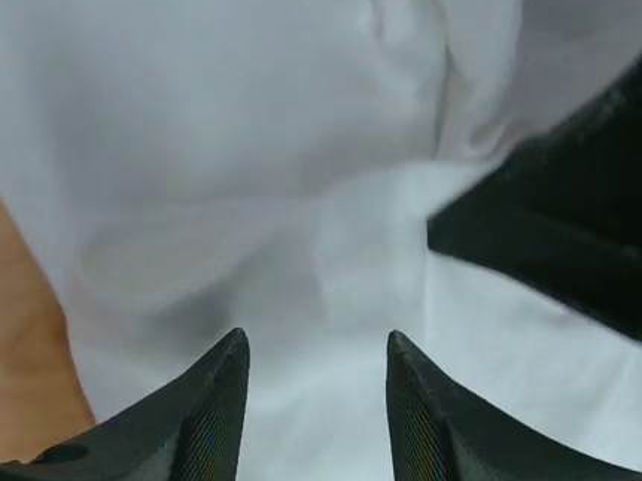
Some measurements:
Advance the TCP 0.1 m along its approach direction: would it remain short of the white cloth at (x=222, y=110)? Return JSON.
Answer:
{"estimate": false}
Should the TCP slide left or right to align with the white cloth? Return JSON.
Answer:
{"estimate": "left"}
